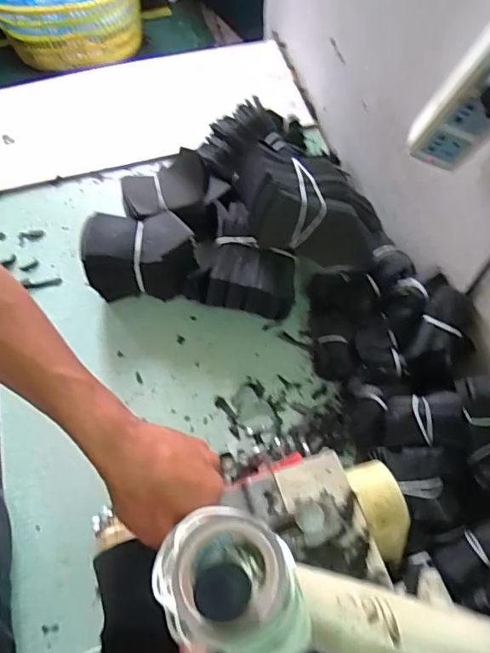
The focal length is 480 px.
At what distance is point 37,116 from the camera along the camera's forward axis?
83.3 centimetres

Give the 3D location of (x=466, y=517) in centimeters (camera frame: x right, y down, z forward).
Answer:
(22.1, 19.0, 48.3)

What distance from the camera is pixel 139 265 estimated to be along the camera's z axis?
23.12 inches

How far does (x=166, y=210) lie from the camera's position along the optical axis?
62.2 centimetres

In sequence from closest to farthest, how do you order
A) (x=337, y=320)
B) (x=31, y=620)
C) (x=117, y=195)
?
(x=31, y=620)
(x=337, y=320)
(x=117, y=195)

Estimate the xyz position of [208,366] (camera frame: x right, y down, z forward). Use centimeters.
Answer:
(-4.5, 5.1, 60.9)

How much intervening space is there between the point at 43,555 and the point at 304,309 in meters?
0.414

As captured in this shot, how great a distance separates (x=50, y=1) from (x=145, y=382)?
1559 millimetres

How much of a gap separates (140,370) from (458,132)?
426 mm

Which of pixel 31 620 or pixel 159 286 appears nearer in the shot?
pixel 31 620

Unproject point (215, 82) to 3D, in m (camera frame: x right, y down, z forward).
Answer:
(-0.051, -0.424, 0.843)

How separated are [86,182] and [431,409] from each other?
0.567 m

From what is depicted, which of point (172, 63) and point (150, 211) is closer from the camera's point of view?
point (150, 211)

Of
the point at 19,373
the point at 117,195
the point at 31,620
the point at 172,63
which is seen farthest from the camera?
the point at 172,63

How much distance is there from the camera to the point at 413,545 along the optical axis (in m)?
0.507

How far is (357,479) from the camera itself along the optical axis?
42.9cm

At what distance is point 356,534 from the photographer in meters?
0.395

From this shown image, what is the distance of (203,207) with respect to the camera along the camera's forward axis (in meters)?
0.640

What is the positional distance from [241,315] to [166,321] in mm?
98

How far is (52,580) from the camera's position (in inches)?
19.57

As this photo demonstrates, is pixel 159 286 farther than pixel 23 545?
Yes

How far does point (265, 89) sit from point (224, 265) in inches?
15.98

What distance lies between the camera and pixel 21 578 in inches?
19.68
